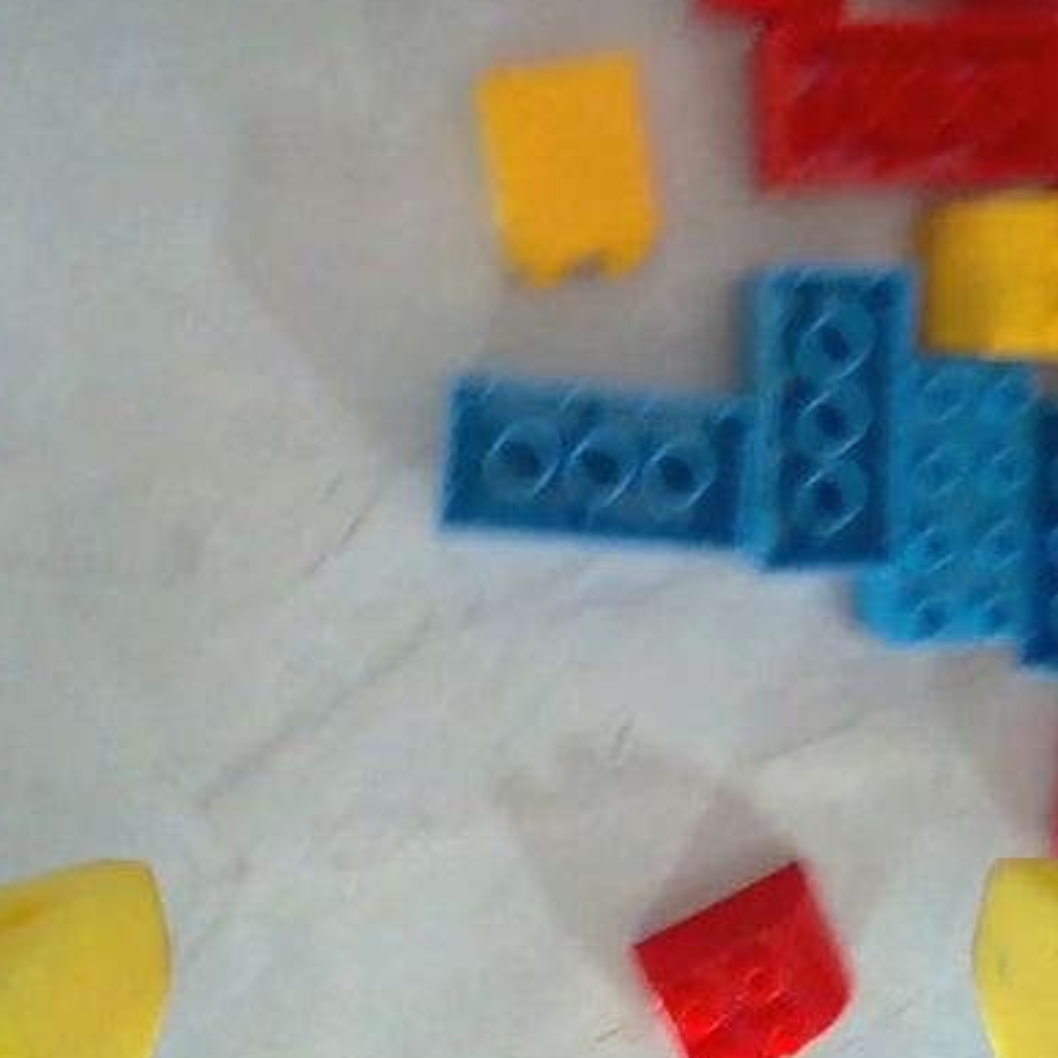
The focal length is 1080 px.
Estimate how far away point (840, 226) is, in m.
0.241
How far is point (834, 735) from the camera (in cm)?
25.9
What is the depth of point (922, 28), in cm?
21.5
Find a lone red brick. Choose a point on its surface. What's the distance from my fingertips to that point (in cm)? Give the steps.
Where the fingertips would meet: pixel (571, 917), depth ≈ 9.3 cm
Lone red brick: pixel (744, 974), depth ≈ 23.8 cm
Forward = object depth - fingertip depth = 23.8 - 9.3 = 14.5 cm
Right of the fingertips ≈ 3.9 cm
Down from the fingertips ≈ 6.8 cm
Total distance = √(forward² + right² + down²) = √(14.5² + 3.9² + 6.8²) = 16.5 cm
